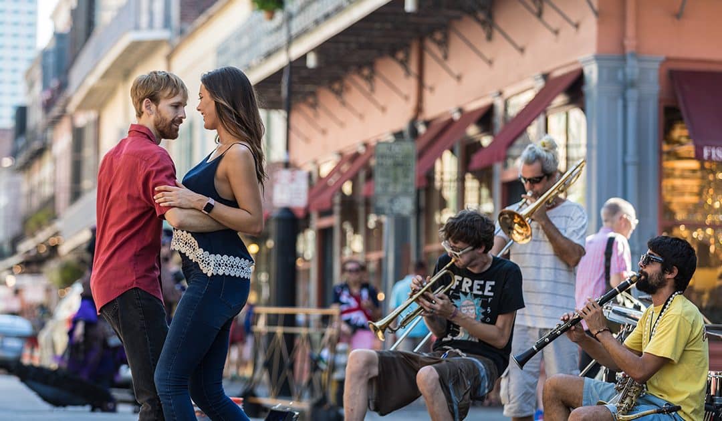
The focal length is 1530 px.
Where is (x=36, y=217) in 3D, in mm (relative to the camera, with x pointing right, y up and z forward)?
(-13755, -297, 64750)

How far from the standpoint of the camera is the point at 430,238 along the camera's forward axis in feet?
66.1

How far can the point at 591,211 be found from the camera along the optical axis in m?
14.2

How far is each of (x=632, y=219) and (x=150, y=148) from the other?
15.5ft

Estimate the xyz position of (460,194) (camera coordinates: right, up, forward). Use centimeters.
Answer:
(123, 20, 1888)

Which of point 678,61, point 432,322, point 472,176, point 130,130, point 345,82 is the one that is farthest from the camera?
point 345,82

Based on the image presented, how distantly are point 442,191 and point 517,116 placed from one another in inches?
179

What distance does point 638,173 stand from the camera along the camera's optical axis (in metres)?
14.2

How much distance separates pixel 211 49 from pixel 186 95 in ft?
87.5

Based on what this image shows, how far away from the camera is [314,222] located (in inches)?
1050

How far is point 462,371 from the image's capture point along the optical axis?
24.6ft

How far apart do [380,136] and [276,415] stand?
15.5 metres

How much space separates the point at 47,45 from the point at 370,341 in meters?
57.9

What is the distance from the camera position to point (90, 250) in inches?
520

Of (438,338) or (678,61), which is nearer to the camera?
(438,338)

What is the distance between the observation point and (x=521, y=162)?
29.8 ft

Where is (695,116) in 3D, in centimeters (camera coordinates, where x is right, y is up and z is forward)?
(298, 84, 1361)

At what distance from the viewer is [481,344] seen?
7.80m

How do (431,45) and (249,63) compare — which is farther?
(249,63)

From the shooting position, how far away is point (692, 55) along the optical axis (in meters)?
14.2

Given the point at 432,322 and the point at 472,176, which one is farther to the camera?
the point at 472,176

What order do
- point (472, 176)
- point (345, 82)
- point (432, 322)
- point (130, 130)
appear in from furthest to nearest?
point (345, 82) → point (472, 176) → point (432, 322) → point (130, 130)

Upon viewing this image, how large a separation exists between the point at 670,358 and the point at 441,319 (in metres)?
1.66
